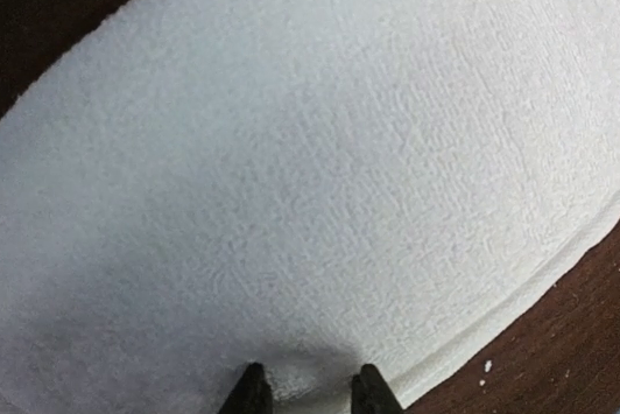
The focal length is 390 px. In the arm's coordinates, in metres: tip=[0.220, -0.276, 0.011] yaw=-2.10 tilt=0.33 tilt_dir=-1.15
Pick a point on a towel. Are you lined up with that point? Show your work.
Towel: pixel (335, 149)
Going straight down, the gripper lands at: (309, 375)
Error right in the image: about 0.005 m
Error up in the image: about 0.060 m
Image right, in the arm's axes = (cos(yaw), sin(yaw)) = (cos(-2.10), sin(-2.10)) = (-0.505, -0.863)
Image up, in the arm's axes = (-sin(yaw), cos(yaw)) = (0.863, -0.505)
Move = error right * image right + error up * image up = 0.005 * (-0.505, -0.863) + 0.060 * (0.863, -0.505) = (0.049, -0.035) m
Goal = tip + move = (0.220, -0.276) + (0.049, -0.035) = (0.269, -0.311) m
Distance to move = sqrt(0.049^2 + (-0.035)^2) = 0.060 m
Lined up (within 0.02 m)? 0.060 >= 0.02, so no
